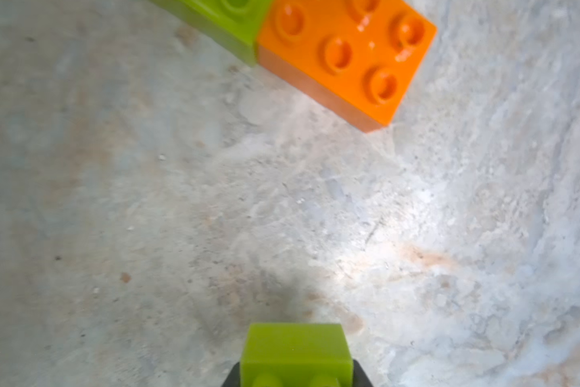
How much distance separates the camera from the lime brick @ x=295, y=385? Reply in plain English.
Depth: 2.9 inches.
